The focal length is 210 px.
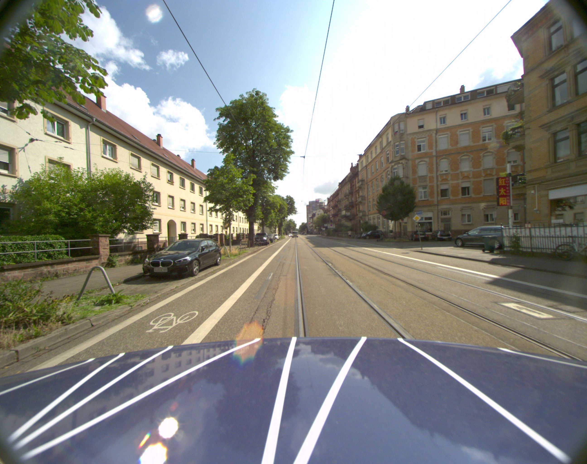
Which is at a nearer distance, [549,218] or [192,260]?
[192,260]

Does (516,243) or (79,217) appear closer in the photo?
(516,243)

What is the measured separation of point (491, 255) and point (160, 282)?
1654 centimetres

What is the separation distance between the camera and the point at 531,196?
14.8m

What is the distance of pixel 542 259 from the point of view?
9.23 meters

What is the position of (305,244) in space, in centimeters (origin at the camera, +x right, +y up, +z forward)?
(144, -134, 2642)

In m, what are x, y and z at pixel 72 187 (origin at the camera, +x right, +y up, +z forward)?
(-12.44, 2.63, 11.54)

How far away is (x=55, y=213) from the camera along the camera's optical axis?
1033 centimetres

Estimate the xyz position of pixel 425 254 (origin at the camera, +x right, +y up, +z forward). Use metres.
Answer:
(8.62, -1.34, 13.54)

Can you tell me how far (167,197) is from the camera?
24.1 m

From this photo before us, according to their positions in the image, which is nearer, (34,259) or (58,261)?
(34,259)

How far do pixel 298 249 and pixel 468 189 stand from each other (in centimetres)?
3256

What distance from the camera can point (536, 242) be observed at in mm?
9507

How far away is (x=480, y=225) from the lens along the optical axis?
29.8 metres

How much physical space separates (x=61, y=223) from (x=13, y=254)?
486cm

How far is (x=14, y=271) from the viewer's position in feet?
21.1

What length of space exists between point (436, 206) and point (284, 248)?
2561 cm

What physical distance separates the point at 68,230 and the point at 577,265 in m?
23.3

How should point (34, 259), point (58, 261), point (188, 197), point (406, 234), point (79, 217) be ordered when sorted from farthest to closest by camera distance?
1. point (406, 234)
2. point (188, 197)
3. point (79, 217)
4. point (58, 261)
5. point (34, 259)

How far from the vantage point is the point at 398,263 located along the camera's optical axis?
32.8ft

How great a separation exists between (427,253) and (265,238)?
61.0 feet

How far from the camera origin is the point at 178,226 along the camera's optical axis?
1037 inches

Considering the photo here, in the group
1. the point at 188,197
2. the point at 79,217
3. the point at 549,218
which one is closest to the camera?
the point at 79,217
